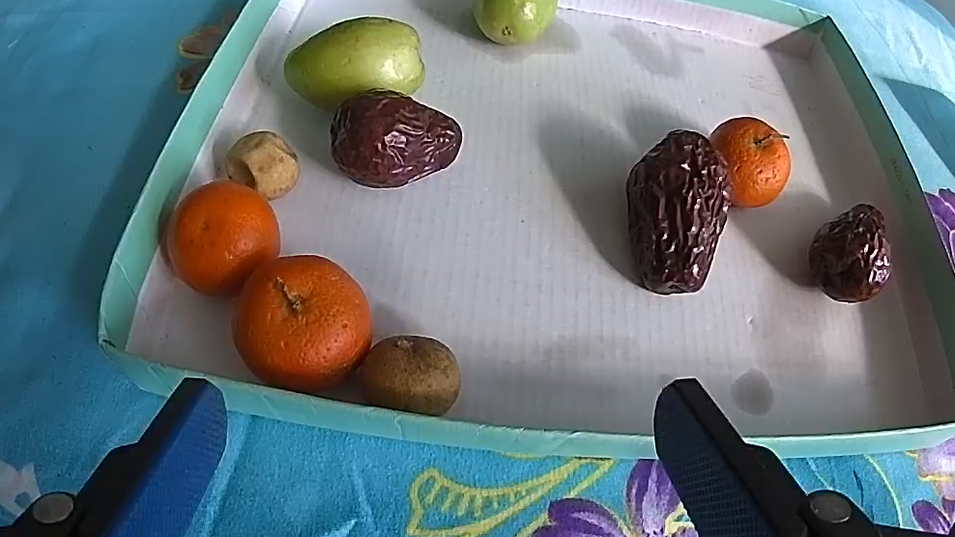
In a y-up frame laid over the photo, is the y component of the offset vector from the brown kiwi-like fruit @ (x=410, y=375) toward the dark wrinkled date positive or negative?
Positive.
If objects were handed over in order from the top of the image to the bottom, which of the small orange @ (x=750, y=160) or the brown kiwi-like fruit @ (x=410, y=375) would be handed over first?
The small orange.
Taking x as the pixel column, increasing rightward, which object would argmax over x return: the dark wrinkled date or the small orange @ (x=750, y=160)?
The small orange.
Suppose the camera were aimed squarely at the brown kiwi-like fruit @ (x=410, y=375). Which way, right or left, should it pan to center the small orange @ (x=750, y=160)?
Right.
